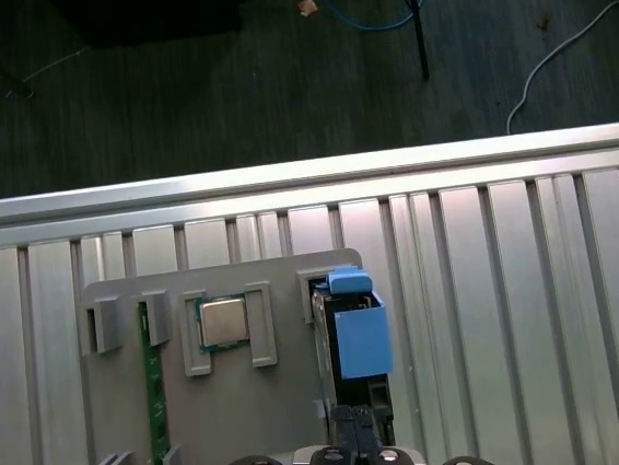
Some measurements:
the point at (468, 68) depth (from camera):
1.19 m
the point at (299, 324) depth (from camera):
0.32 m
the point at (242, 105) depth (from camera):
1.16 m
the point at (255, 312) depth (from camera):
0.31 m
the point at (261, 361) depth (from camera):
0.30 m
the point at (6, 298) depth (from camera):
0.32 m
